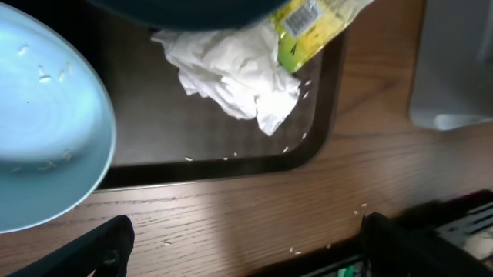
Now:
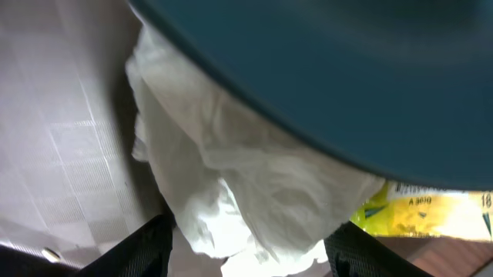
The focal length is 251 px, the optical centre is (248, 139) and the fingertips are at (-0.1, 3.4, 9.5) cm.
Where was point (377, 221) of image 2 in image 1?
[299, 52]
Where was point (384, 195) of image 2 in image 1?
[290, 39]
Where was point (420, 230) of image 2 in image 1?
[322, 42]
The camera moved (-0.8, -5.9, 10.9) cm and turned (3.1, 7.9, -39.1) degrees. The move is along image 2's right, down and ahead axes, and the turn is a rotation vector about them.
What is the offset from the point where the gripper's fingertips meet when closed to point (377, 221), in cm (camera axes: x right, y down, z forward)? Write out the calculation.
Match in image 1: (299, 52)
Lens distortion: small
Without the rotation = (299, 52) rotated by (-3.1, -7.9, 39.1) degrees = (303, 106)
Shift in y = 106 - 221 = -115 px
Pixels from centre = 106 - 139 = -33 px
Depth = (focal length * move down - pixels from centre * move ahead) / shift = (251 * (-5.9) - (-33) * 10.9) / (-115) = (-1480.9 - (-359.7)) / (-115) = -1121.2 / (-115) = 9.7 cm
Right of the camera = (x - centre x) * depth / focal length = (377 - 248) * 9.7 / 251 = 5.0 cm
Down from the camera = (y - centre y) * depth / focal length = (221 - 139) * 9.7 / 251 = 3.2 cm
Offset = (right, down, depth) - fingertips = (5.0, 3.2, 9.7) - (-0.1, 3.4, 9.5) = (5.1, -0.2, 0.2) cm
Between the fingers? no
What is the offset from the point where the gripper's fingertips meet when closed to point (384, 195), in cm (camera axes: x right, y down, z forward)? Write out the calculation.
Match in image 1: (290, 39)
Lens distortion: small
Without the rotation = (290, 39) rotated by (-3.1, -7.9, 39.1) degrees = (304, 91)
Shift in y = 91 - 195 = -104 px
Pixels from centre = 91 - 139 = -48 px
Depth = (focal length * move down - pixels from centre * move ahead) / shift = (251 * (-5.9) - (-48) * 10.9) / (-104) = (-1480.9 - (-523.2)) / (-104) = -957.7 / (-104) = 9.2 cm
Right of the camera = (x - centre x) * depth / focal length = (384 - 248) * 9.2 / 251 = 5.0 cm
Down from the camera = (y - centre y) * depth / focal length = (195 - 139) * 9.2 / 251 = 2.1 cm
Offset = (right, down, depth) - fingertips = (5.0, 2.1, 9.2) - (-0.1, 3.4, 9.5) = (5.1, -1.3, -0.3) cm
Between the fingers? no
